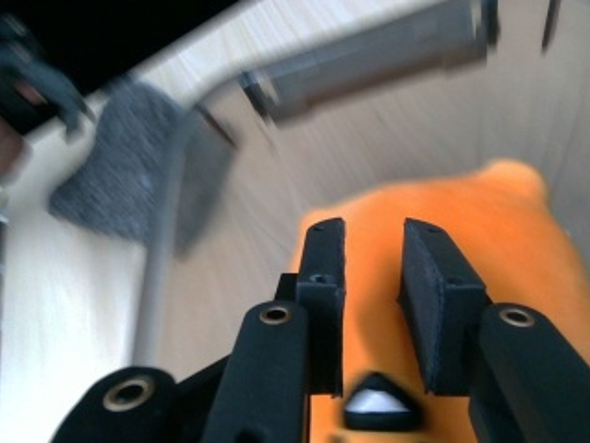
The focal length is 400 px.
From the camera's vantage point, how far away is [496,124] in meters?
0.250

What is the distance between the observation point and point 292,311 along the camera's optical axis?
0.234 ft

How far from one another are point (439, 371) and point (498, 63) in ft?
0.876

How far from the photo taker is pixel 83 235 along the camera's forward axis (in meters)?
0.358

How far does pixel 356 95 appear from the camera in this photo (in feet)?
0.551

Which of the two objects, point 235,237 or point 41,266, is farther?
point 41,266

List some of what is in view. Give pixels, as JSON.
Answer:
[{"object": "orange plush", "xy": [496, 240]}]

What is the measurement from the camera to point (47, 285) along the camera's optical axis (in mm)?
348

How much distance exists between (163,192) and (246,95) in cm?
15.5

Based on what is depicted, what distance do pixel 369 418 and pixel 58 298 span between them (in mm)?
324

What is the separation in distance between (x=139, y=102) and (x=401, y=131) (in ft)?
0.697

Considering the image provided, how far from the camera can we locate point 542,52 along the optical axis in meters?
0.260

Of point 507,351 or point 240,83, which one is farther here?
point 240,83

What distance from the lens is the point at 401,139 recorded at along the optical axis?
0.275 m

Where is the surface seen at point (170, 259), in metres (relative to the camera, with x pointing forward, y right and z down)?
(0.308, -0.092, 0.028)

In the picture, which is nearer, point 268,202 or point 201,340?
point 201,340

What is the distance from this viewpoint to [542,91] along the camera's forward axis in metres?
0.248

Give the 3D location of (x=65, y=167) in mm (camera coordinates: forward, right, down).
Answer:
(413, -223, -53)
